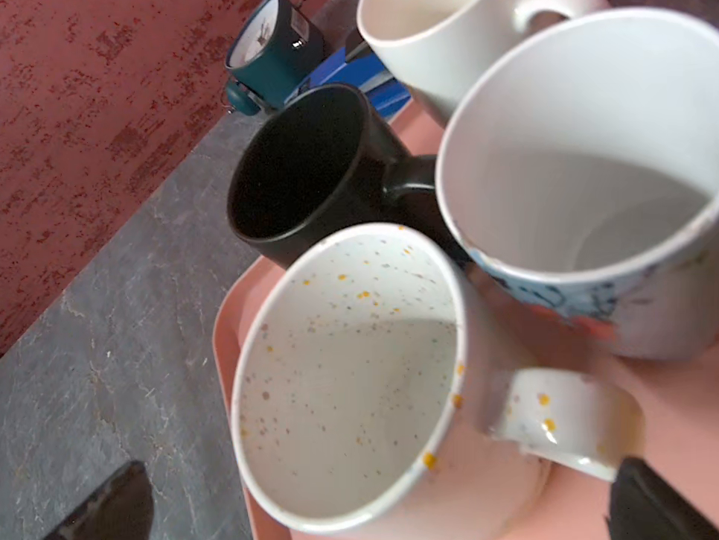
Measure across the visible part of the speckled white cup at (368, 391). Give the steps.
True size ≈ 11.0 cm
Endpoints: (262, 308), (522, 512)
Apparent size = √((522 - 262)² + (512 - 308)²) = 330 px
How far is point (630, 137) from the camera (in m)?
0.17
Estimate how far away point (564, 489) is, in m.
0.19
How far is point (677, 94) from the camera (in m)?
0.14
